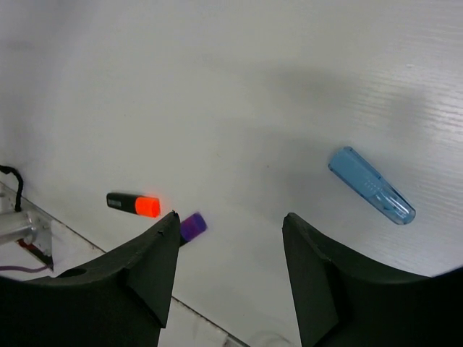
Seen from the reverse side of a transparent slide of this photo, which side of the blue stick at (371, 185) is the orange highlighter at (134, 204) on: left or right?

Right.

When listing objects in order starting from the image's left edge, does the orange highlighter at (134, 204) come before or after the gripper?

Before.

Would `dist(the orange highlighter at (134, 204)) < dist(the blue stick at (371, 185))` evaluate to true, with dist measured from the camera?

No.

